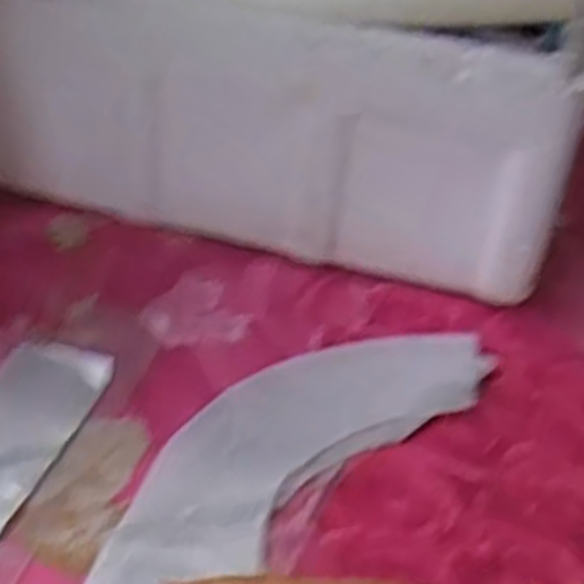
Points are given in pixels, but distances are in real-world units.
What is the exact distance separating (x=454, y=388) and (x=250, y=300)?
13.3cm

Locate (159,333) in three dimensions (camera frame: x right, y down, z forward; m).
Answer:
(-0.077, 0.024, 0.568)

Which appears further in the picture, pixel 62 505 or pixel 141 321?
pixel 141 321

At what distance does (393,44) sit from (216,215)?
158mm

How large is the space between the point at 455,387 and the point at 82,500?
0.215 metres

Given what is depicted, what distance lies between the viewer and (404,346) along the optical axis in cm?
56.8

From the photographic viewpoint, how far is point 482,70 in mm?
525

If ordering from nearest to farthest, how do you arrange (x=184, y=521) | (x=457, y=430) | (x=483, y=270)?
(x=184, y=521) < (x=457, y=430) < (x=483, y=270)

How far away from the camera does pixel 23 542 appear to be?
0.451 m

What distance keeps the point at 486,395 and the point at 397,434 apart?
0.213ft

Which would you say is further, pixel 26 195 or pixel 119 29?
pixel 26 195

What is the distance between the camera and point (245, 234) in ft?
2.048

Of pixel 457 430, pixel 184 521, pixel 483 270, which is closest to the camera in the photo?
pixel 184 521

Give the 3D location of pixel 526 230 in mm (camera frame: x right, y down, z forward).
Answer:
(134, -35, 570)

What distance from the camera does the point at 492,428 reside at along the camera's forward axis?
0.539m

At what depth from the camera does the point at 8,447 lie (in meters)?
0.494

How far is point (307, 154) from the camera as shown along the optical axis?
22.51 inches

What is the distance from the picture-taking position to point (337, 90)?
21.30 inches

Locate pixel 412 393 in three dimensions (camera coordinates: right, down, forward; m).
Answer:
(0.066, 0.056, 0.540)

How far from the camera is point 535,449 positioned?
52.9 centimetres

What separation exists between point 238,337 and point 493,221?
162 millimetres

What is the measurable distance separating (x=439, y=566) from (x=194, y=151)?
0.281 metres

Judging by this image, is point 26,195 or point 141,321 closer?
point 141,321
